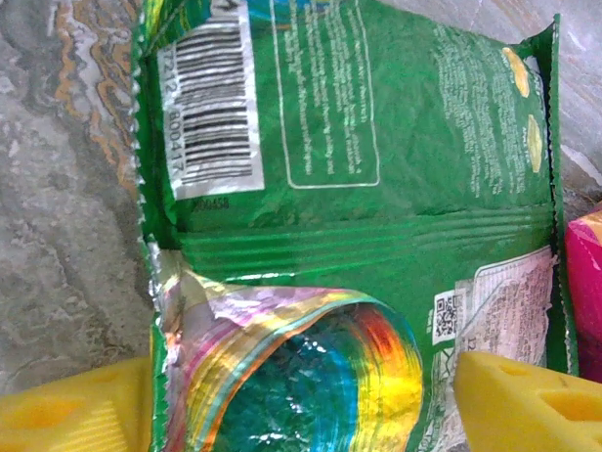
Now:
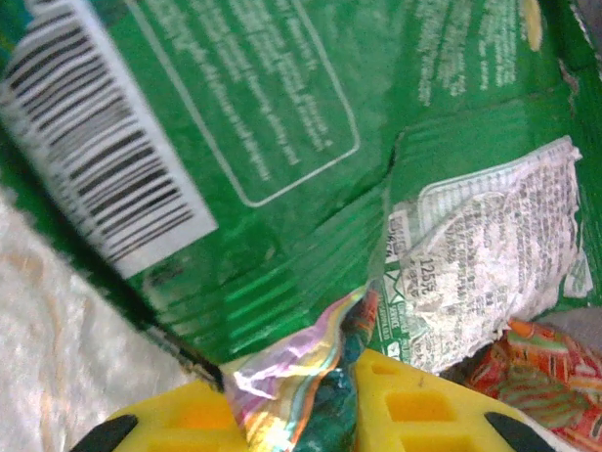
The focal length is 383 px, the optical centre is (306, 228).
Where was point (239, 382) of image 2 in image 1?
moved
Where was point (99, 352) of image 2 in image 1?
out of view
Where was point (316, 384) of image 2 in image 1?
moved
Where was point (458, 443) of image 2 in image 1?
moved
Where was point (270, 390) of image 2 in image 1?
moved
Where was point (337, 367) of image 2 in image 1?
moved
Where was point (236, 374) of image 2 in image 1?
moved
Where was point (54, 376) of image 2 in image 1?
out of view
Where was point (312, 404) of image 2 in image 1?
moved
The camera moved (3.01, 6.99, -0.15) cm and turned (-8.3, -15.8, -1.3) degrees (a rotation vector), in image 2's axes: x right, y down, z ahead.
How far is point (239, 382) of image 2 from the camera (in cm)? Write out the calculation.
Match in image 1: it moved, so can't triangulate
Depth by eye: about 5.6 cm
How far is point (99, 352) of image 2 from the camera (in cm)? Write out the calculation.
Match in image 1: out of view, so can't triangulate
Depth by eye: about 11.2 cm
